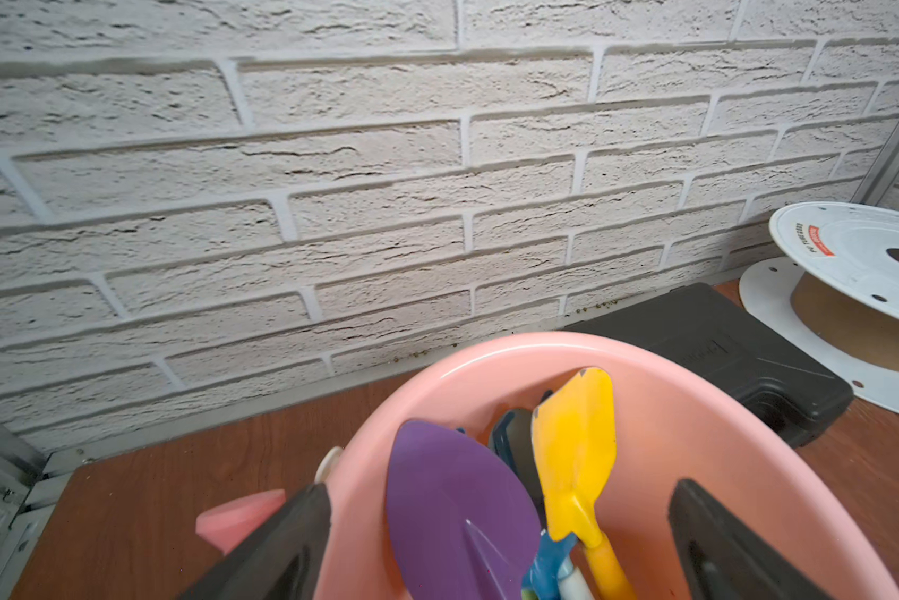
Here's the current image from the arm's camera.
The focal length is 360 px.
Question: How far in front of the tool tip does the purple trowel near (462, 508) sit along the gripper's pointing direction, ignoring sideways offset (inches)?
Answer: Looks like 1.7 inches.

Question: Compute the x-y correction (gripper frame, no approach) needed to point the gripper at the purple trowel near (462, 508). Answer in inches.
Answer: Move 0.7 inches left and 2.8 inches down.

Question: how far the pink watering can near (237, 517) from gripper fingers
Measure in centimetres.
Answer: 20.1 centimetres.

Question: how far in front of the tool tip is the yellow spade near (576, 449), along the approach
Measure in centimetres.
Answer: The yellow spade near (576, 449): 7.1 centimetres.

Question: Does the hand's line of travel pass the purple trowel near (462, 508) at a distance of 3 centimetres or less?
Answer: No.

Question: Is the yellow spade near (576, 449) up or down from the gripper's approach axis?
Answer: Go down.

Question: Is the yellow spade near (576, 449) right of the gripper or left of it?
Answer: Right, I think.

